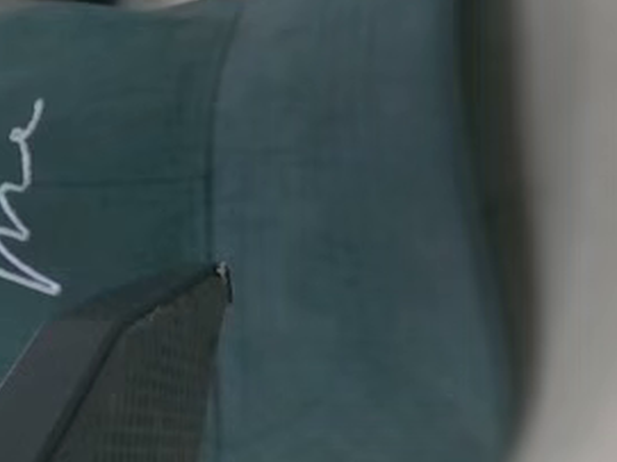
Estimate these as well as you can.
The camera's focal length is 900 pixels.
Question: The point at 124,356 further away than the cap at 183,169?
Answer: no

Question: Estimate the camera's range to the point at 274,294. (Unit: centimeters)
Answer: 19 centimeters

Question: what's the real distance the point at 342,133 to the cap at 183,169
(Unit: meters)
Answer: 0.05 meters

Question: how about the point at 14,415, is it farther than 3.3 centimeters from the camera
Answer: yes

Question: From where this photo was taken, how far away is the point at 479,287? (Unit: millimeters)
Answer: 151 millimeters

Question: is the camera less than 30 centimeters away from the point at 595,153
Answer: yes

